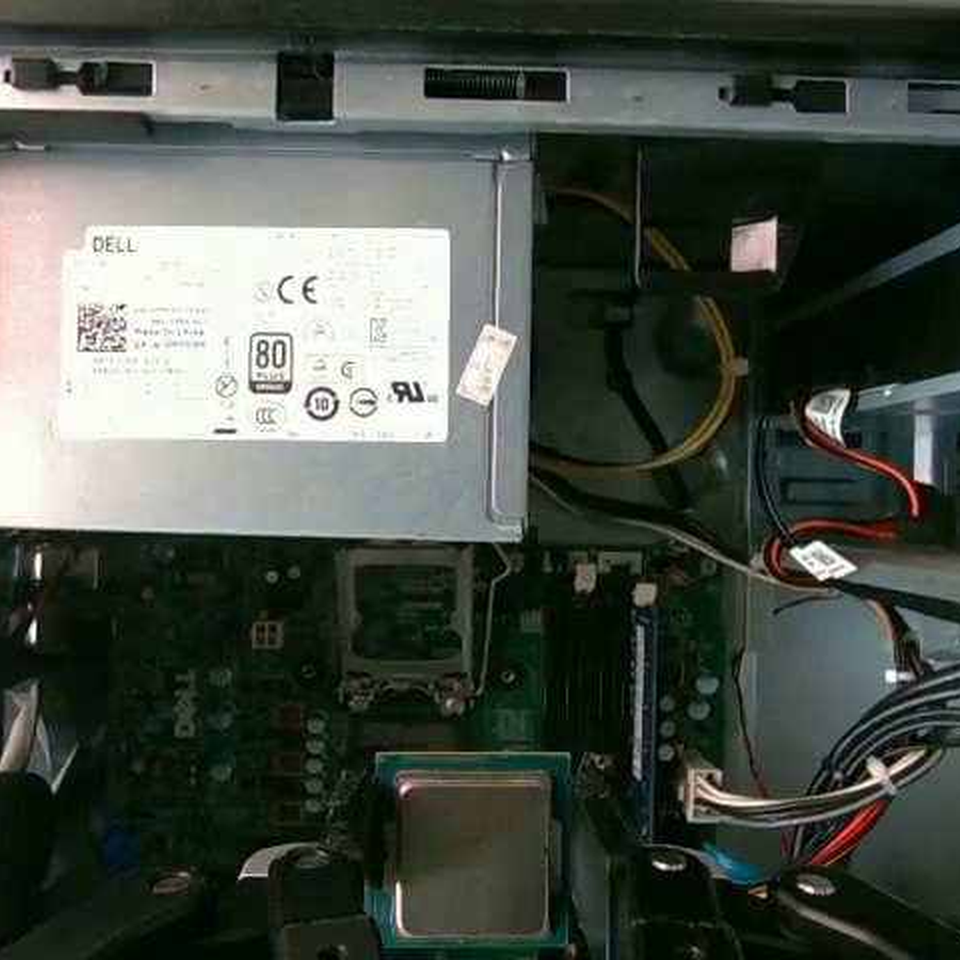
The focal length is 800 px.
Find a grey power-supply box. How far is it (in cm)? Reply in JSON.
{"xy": [199, 331], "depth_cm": 15.8}
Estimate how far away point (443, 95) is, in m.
0.15
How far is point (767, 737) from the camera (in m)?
0.31
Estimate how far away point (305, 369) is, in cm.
15.8
